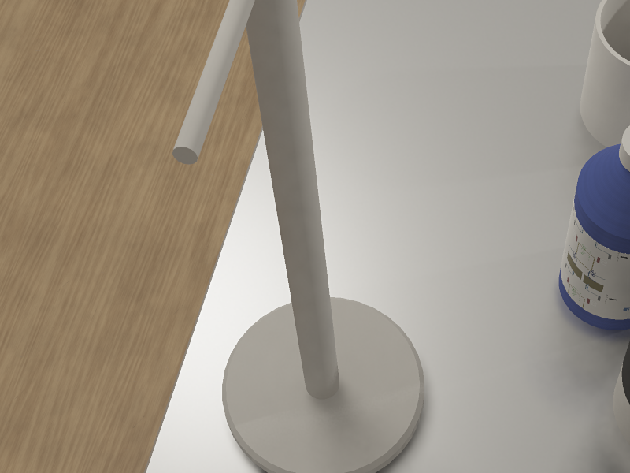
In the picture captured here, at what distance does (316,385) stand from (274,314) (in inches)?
2.75

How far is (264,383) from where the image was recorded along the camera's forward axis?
0.81 metres

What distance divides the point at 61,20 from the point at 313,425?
1294 millimetres

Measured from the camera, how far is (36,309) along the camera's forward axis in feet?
5.52

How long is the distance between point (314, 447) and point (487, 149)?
26.0cm

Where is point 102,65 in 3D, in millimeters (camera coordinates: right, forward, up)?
(-315, 1895, 254)

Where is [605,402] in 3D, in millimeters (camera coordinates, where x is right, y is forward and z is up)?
(183, 804, -104)

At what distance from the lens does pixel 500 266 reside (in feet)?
2.82

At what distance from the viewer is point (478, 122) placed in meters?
0.93

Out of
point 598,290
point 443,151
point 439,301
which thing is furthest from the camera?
point 443,151

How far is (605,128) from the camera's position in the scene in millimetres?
892

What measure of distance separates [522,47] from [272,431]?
360 millimetres

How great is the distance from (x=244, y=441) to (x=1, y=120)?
1176 mm

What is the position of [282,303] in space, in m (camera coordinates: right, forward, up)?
(-0.022, 0.856, -0.045)

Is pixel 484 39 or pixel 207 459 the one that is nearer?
pixel 207 459

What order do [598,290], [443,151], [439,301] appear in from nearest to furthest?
[598,290] < [439,301] < [443,151]

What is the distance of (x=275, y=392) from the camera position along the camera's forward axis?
31.77 inches

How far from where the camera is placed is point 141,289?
1687 mm

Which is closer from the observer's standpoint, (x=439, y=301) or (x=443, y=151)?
(x=439, y=301)

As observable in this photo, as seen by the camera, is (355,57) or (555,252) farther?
(355,57)

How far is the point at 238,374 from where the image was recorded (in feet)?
2.68

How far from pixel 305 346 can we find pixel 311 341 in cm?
1.0

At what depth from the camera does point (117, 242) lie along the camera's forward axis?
1.73m
